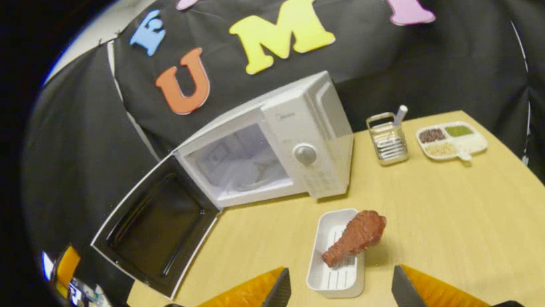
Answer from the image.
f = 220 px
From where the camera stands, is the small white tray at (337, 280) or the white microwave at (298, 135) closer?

The small white tray.

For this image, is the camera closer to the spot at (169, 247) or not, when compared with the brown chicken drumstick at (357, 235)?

No.

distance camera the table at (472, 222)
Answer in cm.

19.5 centimetres.

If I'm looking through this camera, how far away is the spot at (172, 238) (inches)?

18.5 inches.

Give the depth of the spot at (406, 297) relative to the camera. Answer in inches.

3.0 inches.

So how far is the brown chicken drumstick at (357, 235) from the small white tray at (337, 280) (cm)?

9.1 centimetres.

